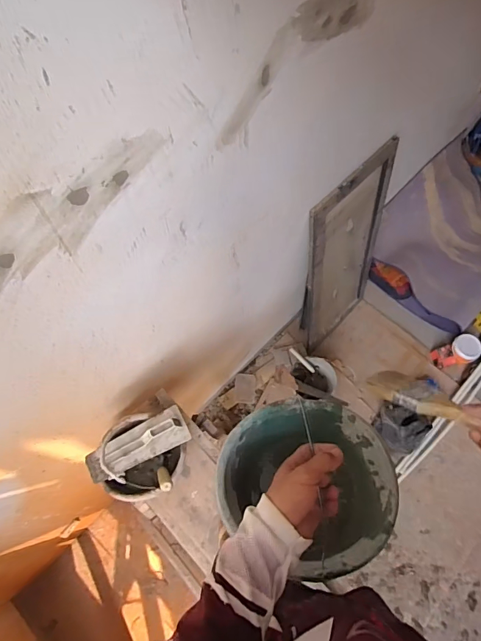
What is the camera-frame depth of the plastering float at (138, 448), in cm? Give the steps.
Edges: (88, 471), (185, 421)
Physical span parallel to the image plane ≈ 32.0 cm
Span in pixels = sqrt((185 - 88)^2 + (471 - 421)^2) = 109 px
Focal length ≈ 420 px
Depth = focal length * physical span / span in pixels = 420 * 32.0 / 109 = 123.3 cm
